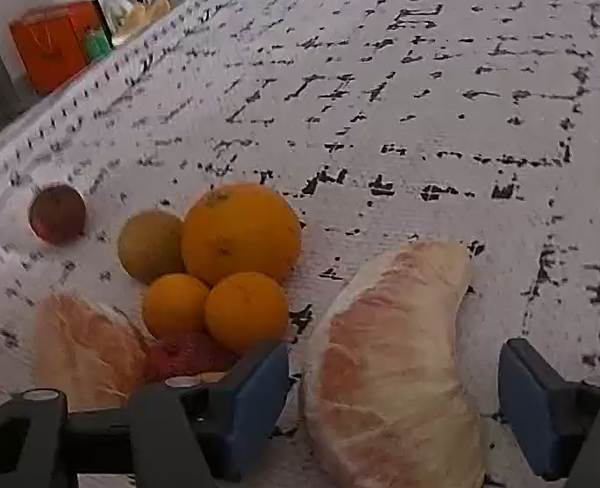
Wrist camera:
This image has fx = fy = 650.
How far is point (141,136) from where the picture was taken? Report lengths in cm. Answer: 32.2 centimeters
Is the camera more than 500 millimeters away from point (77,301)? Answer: no
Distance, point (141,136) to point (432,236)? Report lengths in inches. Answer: 6.8 inches
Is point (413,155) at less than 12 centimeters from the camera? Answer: no
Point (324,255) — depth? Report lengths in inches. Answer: 8.8 inches
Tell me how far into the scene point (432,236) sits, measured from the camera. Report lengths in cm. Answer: 21.2 centimeters
